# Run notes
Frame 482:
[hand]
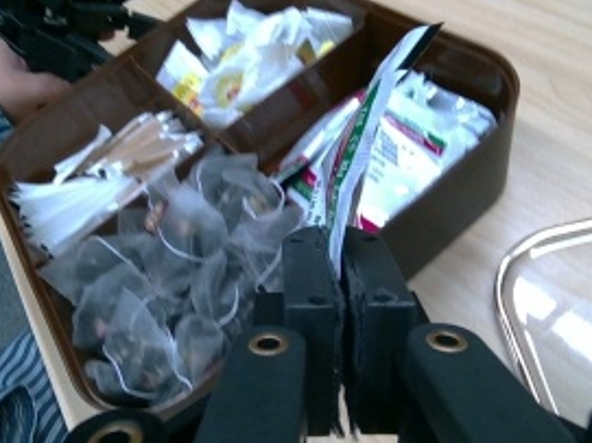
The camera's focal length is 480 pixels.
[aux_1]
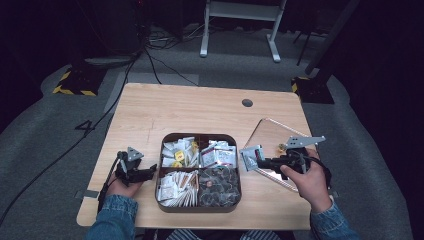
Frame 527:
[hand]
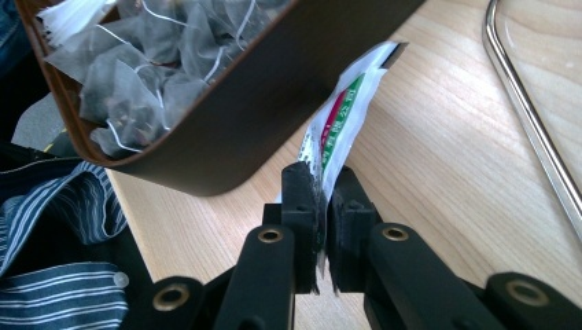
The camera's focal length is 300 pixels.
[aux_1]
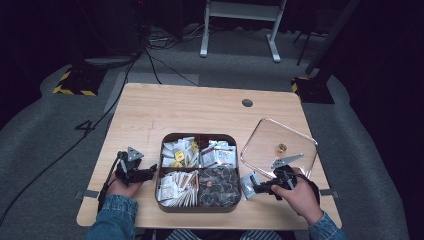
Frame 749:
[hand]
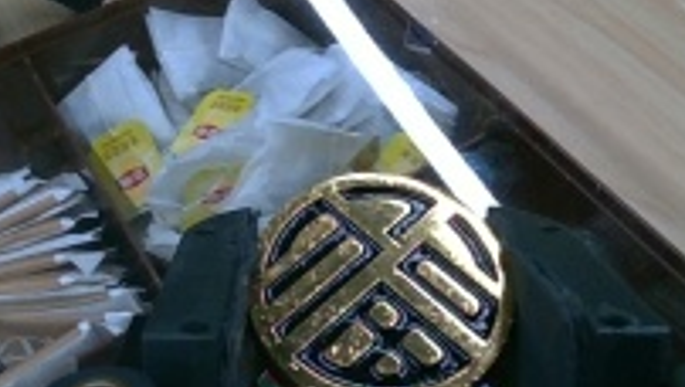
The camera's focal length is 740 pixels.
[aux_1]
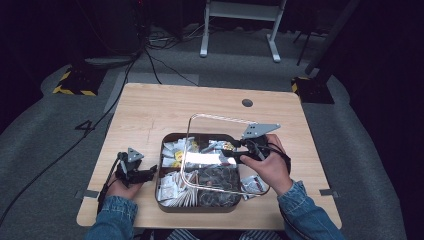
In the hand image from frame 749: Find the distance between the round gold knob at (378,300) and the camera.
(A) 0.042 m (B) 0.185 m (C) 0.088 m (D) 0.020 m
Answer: C
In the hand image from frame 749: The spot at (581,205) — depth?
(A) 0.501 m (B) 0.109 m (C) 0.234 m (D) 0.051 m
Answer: C
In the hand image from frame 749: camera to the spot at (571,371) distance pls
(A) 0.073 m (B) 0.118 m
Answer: A
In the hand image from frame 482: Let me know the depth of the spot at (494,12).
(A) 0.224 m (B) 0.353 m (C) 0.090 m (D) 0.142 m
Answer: B
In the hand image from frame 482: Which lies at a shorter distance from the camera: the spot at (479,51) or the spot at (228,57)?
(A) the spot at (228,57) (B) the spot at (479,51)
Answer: B
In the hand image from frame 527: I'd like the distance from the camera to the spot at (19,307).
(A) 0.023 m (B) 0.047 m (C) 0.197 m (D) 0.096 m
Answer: C
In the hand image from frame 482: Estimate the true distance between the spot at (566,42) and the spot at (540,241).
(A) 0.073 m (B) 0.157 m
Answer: B
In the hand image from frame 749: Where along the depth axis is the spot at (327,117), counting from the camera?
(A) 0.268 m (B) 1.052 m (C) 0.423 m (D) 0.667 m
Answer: A
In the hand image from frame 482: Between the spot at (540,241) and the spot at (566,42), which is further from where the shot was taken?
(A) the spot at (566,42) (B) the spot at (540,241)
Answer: A
